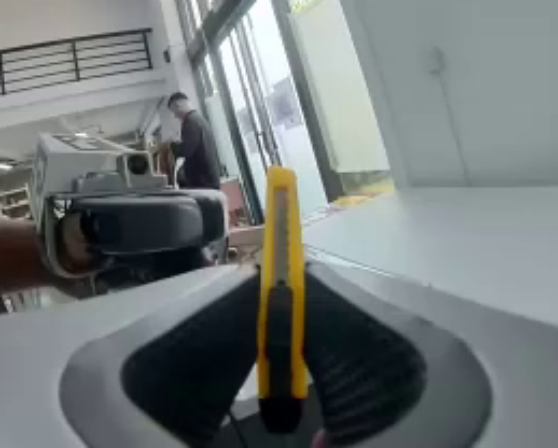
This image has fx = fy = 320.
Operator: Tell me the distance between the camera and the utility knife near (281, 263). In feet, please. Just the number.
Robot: 0.4
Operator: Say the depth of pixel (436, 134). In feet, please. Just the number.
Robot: 4.2
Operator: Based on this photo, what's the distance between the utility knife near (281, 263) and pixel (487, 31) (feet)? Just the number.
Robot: 4.1
